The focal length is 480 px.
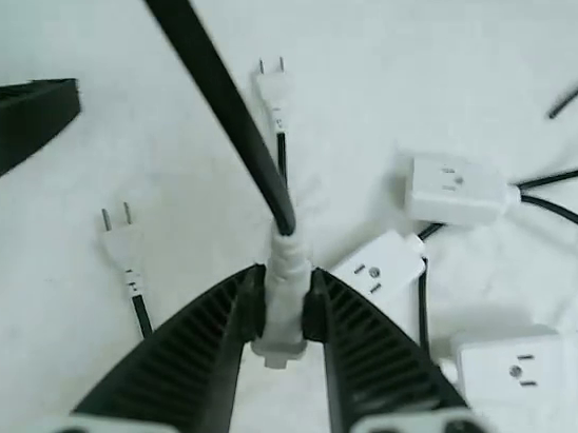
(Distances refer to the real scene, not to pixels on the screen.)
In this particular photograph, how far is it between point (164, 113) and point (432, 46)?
0.596 ft

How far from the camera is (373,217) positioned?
27.3 centimetres

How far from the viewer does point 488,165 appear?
0.278 meters

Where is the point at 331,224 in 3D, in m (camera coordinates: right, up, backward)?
(0.024, -0.005, -0.273)

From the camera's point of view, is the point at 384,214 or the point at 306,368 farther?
the point at 384,214

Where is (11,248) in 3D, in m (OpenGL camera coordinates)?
(-0.166, -0.019, -0.288)

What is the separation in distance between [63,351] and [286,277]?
189 millimetres

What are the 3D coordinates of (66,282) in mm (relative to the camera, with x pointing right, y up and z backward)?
(-127, -38, -276)

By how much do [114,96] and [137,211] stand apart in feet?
0.297

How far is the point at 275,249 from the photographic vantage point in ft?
0.409

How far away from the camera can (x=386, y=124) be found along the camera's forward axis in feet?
0.968

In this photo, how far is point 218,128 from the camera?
30.7cm

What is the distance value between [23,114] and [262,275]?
0.118m

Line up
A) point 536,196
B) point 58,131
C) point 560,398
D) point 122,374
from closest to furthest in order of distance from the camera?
point 122,374, point 58,131, point 560,398, point 536,196

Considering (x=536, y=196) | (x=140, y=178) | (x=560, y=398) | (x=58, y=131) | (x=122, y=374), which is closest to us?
(x=122, y=374)

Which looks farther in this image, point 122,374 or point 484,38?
point 484,38

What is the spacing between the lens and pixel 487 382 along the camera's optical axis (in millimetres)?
232

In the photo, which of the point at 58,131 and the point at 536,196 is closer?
the point at 58,131

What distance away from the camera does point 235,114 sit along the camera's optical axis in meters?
0.089

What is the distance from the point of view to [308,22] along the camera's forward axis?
332 millimetres

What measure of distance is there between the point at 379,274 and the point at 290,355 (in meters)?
0.112

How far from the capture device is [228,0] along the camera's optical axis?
0.348 m

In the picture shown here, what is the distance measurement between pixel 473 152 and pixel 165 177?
0.610 ft
